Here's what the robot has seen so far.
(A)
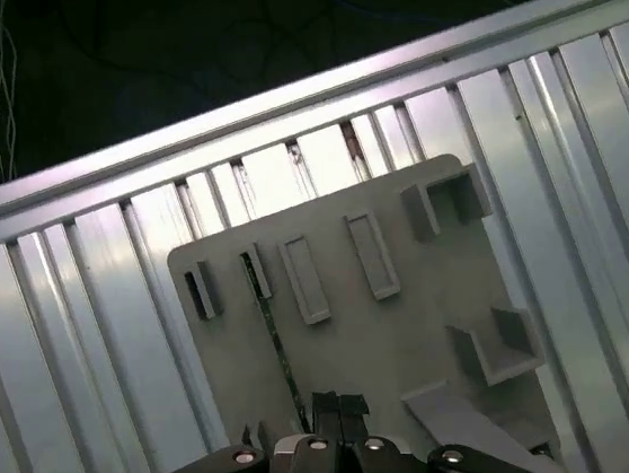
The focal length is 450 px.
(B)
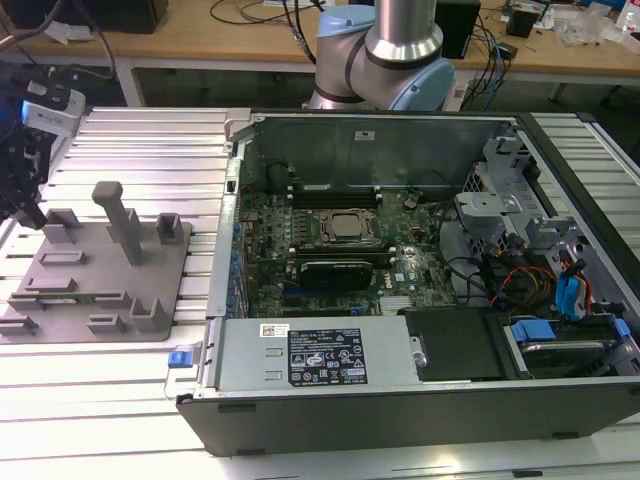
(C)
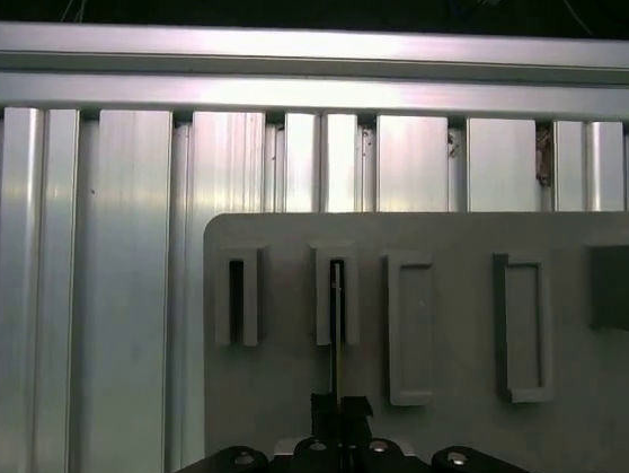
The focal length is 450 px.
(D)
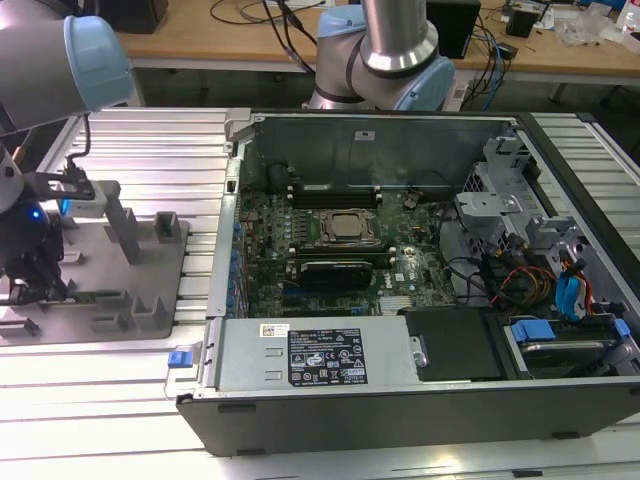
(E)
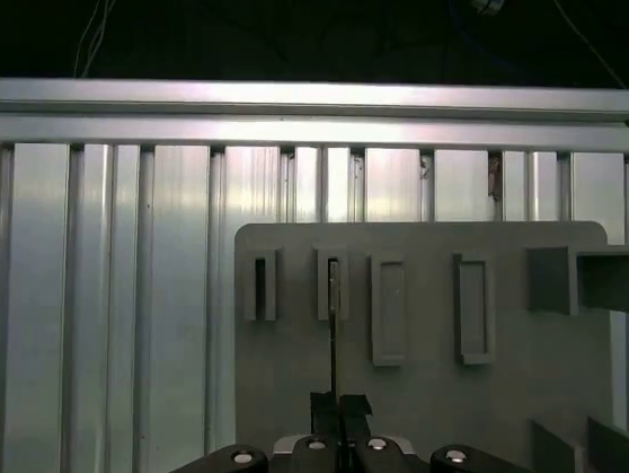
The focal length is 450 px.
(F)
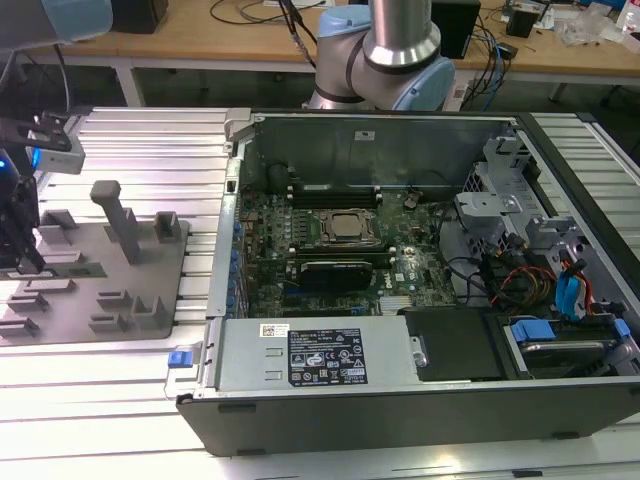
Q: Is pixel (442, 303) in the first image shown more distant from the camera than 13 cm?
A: Yes.
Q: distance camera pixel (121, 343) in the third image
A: Depth: 18.5 cm.
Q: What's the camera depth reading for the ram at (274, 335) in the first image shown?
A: Roughly 29.2 cm from the viewpoint.
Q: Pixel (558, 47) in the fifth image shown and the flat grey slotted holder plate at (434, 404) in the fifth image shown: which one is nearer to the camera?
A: The nearer one is the flat grey slotted holder plate at (434, 404) in the fifth image shown.
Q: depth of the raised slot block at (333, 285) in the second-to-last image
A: I'd say 23.0 cm.
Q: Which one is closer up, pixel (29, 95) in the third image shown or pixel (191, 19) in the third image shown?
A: Looks like pixel (29, 95) in the third image shown.
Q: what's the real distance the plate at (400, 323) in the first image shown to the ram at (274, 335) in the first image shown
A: approx 8.4 cm
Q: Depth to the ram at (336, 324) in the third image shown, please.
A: It's 16.3 cm away.
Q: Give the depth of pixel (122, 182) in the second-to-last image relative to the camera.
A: Estimated at 25.2 cm.
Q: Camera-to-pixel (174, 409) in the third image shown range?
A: Close to 18.5 cm.
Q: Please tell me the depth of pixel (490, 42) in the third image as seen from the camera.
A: 19.8 cm, roughly.
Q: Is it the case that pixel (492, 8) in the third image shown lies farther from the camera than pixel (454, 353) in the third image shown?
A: Yes.
